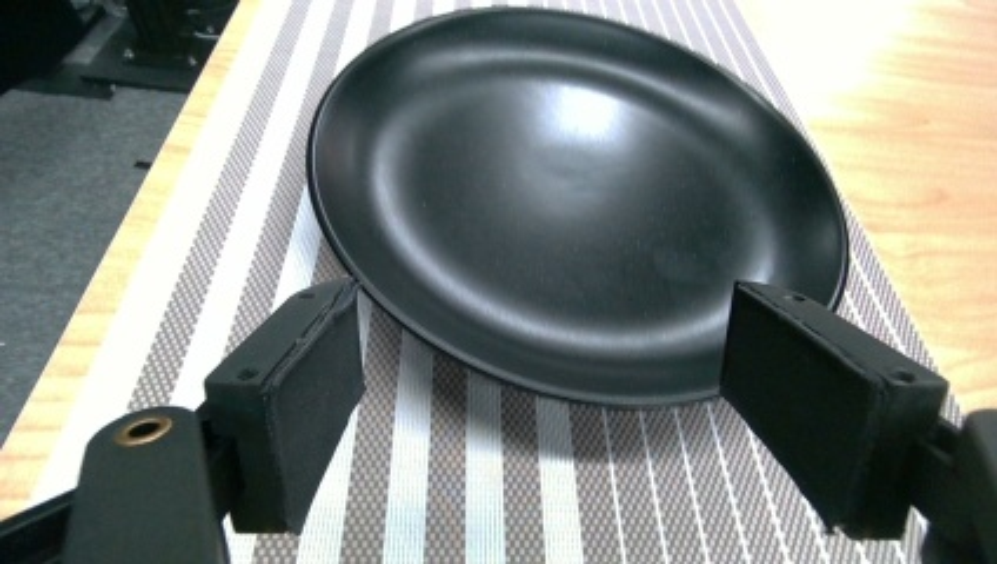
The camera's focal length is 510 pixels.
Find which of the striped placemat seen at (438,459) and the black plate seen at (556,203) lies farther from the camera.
The black plate
